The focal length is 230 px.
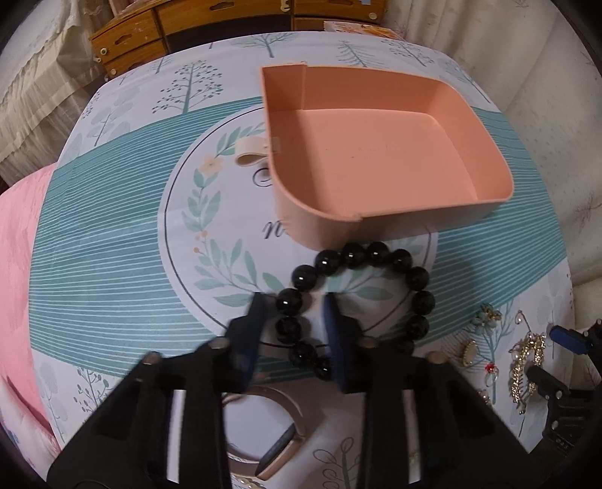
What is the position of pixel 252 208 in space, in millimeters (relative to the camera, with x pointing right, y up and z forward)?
(-30, 20, 160)

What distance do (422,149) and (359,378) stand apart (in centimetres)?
19.8

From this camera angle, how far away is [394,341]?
12.9cm

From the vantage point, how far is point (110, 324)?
12.7cm

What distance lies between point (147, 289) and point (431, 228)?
0.207 meters

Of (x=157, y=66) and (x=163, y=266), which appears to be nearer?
(x=163, y=266)

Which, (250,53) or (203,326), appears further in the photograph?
(250,53)

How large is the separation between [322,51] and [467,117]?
0.217 m

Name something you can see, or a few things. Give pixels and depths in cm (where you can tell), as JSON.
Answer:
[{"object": "watch", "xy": [278, 436]}, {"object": "empty pink tray", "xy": [376, 150], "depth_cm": 17.7}, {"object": "black bead bracelet", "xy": [376, 285]}]

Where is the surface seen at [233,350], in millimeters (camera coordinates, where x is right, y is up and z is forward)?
(-23, -42, 77)

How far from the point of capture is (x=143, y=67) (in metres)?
0.260

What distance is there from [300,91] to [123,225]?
0.619ft

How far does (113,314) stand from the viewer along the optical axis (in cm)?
13.1

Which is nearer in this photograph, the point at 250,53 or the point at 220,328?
the point at 220,328

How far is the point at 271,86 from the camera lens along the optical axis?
16.0cm

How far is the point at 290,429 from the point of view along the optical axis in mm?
109

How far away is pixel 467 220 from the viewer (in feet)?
0.462

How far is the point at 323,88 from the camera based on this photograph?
169 millimetres
